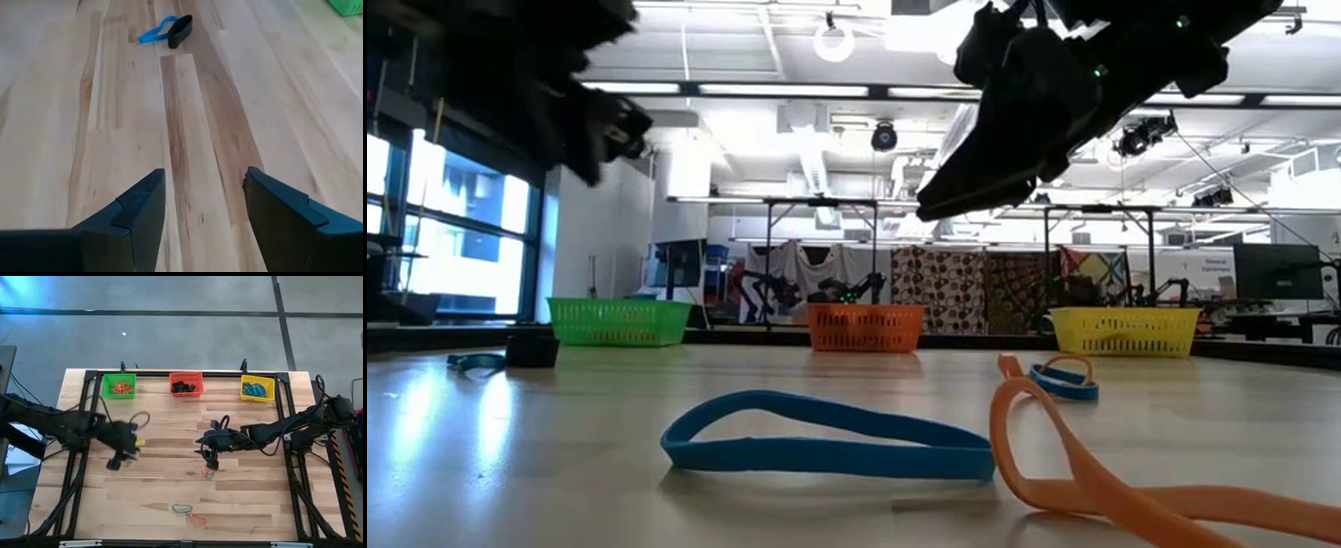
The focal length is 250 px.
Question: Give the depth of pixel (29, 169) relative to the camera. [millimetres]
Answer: 243 mm

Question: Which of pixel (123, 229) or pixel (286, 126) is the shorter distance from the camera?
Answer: pixel (123, 229)

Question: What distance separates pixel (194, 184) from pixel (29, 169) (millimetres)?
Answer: 163 mm

